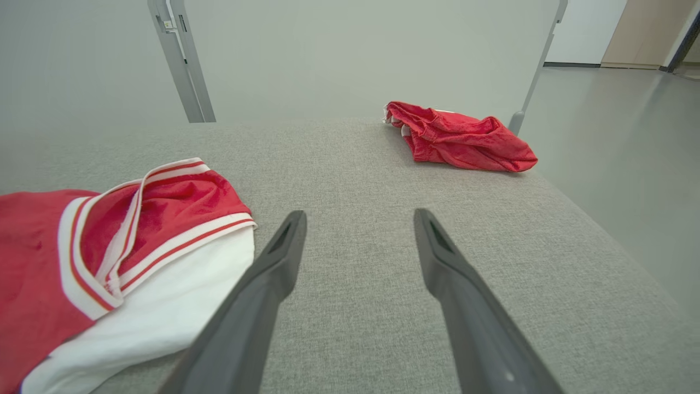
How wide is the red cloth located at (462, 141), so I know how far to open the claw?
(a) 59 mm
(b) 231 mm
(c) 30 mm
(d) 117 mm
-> (a) 59 mm
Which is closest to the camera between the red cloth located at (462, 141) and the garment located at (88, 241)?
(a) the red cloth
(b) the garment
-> (b) the garment
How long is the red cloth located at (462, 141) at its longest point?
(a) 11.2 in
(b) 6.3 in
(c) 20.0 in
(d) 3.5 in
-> (b) 6.3 in
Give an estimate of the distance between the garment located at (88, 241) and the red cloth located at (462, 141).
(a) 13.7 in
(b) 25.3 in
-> (a) 13.7 in
